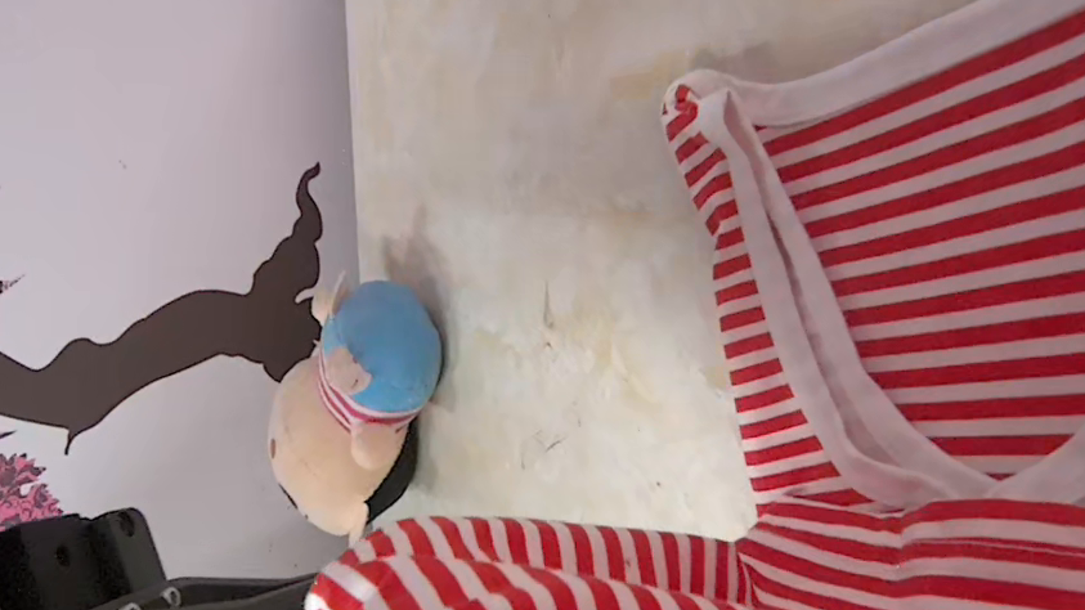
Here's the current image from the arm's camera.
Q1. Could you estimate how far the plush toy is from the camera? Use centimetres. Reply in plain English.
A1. The depth is 54.3 cm.

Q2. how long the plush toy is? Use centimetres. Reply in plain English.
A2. I'd say 15.7 cm.

